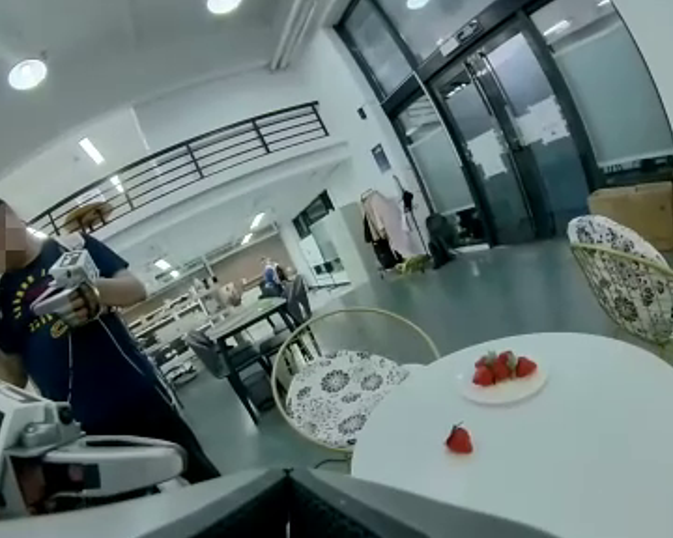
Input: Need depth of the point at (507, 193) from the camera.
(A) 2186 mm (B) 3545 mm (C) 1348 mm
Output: (B)
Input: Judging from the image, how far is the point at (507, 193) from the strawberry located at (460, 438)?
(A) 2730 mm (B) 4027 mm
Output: (B)
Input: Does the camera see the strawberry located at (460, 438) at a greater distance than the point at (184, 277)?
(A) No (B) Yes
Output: (A)
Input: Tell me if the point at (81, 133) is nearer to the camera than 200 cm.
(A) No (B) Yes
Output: (A)
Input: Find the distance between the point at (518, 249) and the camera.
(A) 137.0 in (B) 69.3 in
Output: (A)
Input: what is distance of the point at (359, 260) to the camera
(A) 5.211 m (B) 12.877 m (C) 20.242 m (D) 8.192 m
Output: (A)
